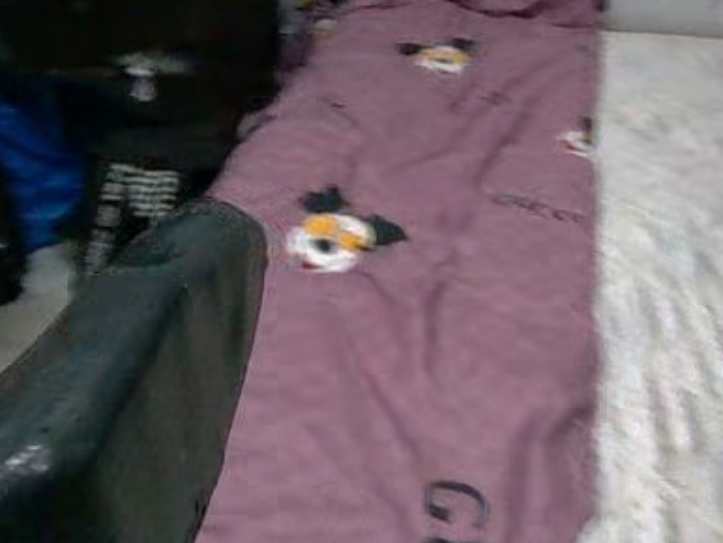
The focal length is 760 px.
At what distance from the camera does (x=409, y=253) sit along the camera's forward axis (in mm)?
758

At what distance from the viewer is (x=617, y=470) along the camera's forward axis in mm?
563

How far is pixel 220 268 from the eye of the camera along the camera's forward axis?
3.40 inches

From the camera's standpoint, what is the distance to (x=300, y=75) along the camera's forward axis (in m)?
1.118

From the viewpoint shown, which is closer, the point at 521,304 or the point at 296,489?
the point at 296,489

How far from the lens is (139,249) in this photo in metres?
0.083

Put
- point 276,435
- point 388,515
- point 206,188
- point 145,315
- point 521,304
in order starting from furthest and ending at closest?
point 206,188
point 521,304
point 276,435
point 388,515
point 145,315

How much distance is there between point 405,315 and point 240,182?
307 millimetres

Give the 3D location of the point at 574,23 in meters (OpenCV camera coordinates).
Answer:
(0.354, -0.415, 1.212)

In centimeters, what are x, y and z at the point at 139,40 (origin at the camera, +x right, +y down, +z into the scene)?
(-32.7, -34.6, 115.6)

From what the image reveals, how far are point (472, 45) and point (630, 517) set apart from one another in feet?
2.706

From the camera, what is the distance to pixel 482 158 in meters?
0.893

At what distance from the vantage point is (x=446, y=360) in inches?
24.94

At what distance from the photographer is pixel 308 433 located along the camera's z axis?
58.5 cm

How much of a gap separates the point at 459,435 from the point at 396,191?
0.350m

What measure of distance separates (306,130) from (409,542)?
59.0 cm

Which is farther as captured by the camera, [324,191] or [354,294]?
[324,191]

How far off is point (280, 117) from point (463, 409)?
0.545 meters

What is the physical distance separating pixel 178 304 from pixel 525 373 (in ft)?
1.833

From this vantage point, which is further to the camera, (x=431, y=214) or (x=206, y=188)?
(x=206, y=188)

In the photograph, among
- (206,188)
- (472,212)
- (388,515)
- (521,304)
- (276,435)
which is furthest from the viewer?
(206,188)

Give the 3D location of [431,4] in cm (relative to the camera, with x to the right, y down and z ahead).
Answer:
(12.0, -46.0, 127.4)

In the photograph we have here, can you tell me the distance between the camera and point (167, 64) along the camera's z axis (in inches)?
46.54
